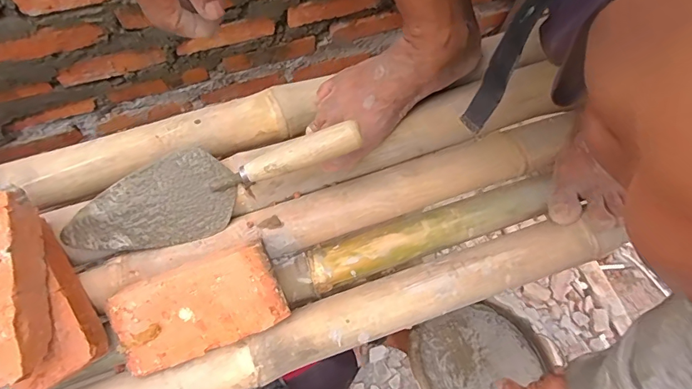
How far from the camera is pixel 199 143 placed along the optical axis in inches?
19.46

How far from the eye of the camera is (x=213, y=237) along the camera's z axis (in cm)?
46.9

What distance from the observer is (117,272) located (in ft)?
1.473

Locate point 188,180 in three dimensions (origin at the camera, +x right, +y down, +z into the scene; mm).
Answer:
(-169, -15, 460)

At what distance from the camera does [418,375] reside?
2.682 feet

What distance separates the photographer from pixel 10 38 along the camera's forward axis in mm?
521

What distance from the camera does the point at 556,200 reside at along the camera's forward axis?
51.2 centimetres

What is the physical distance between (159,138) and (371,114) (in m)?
0.244

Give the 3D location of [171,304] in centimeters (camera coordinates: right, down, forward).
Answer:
(-16.8, 10.6, 41.4)

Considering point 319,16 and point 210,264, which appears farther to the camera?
point 319,16

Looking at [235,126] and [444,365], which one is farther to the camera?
[444,365]

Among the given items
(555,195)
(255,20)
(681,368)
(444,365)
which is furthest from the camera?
(444,365)

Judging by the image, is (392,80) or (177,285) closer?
(177,285)

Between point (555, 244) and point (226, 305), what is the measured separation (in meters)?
0.364

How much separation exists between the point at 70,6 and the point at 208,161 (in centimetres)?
27.2

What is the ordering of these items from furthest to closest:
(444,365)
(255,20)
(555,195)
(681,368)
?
(444,365) > (255,20) > (555,195) > (681,368)

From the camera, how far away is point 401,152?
1.660ft

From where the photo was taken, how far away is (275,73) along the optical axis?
78.7 cm

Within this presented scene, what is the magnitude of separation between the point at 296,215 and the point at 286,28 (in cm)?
35.8

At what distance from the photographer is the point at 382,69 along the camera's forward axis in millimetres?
471

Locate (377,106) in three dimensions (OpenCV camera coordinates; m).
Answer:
(0.034, -0.095, 0.466)

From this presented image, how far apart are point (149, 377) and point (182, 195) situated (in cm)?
18.2

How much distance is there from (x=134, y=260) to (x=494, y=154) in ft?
1.386
